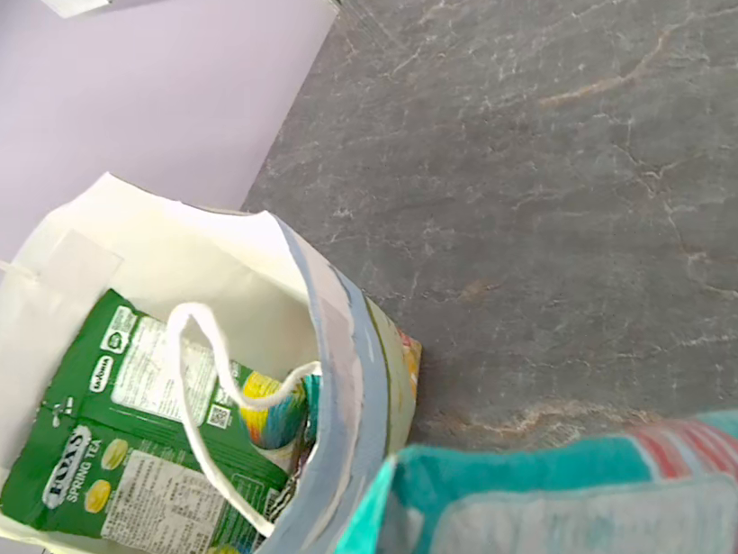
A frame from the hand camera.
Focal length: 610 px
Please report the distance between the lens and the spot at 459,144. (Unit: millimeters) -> about 580mm
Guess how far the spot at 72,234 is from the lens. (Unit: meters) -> about 0.331m
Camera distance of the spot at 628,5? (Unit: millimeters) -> about 524mm
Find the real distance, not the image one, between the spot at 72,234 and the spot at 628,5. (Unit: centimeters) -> about 46.8cm
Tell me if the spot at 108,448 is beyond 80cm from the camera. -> no
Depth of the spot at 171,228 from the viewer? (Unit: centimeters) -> about 34.4cm
